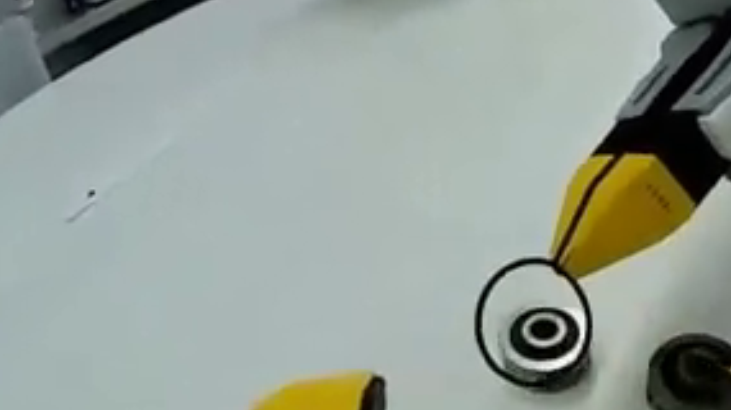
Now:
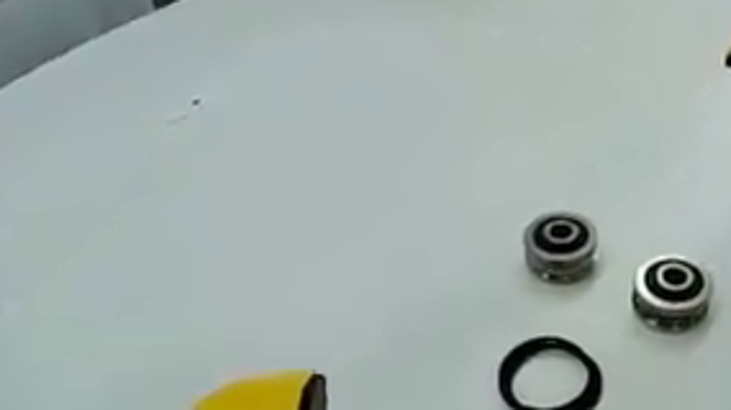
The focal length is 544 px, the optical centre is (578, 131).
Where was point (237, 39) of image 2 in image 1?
[133, 110]
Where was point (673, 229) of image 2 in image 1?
[671, 296]
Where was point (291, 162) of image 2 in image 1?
[200, 265]
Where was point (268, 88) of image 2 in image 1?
[167, 168]
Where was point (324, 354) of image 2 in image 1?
out of view
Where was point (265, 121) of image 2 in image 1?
[167, 212]
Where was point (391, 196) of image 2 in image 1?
[322, 299]
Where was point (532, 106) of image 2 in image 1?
[469, 159]
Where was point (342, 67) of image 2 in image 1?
[246, 134]
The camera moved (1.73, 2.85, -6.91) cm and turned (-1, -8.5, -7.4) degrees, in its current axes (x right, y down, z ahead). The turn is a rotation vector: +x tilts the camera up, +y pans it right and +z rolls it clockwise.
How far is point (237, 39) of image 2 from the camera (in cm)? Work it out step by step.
In image 1: (133, 110)
Lens distortion: too large to triangulate
Estimated depth ~ 66.4 cm
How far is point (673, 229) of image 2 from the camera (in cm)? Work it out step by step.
In image 1: (671, 296)
Lens distortion: too large to triangulate
Estimated depth ~ 33.1 cm
